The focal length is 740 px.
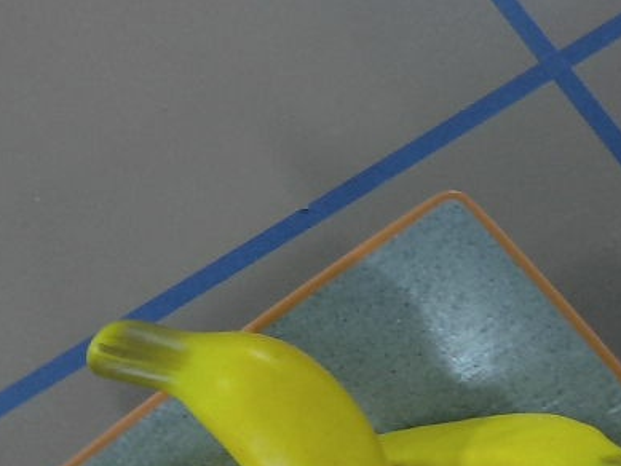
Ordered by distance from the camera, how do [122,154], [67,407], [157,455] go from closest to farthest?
[157,455] → [67,407] → [122,154]

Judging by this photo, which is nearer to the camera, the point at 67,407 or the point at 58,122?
the point at 67,407

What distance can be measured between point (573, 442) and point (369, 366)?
0.259ft

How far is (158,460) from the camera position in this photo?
25.9cm

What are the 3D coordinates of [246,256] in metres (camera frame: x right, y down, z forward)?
(-0.028, 0.010, 0.335)

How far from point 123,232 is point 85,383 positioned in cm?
6.9

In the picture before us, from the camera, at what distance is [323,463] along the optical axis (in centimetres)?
20.4

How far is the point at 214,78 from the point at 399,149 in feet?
0.315

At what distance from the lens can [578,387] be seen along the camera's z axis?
247mm

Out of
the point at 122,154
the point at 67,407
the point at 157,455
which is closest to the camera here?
the point at 157,455

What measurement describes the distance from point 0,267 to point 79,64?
104mm

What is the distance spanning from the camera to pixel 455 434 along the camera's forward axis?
23.2 centimetres

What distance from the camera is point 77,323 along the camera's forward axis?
33.8 cm

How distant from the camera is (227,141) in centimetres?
35.1

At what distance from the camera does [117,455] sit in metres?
0.259

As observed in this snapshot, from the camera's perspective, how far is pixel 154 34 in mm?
370

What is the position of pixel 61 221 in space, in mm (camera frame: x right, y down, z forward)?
(-114, -6, 351)

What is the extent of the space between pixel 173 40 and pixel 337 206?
4.66 inches

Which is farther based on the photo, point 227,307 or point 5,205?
point 5,205

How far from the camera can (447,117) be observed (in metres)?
0.339

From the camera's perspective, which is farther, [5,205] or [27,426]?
[5,205]

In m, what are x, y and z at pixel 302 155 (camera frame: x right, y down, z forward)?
(-0.003, -0.036, 0.344)

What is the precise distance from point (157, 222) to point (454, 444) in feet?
0.584
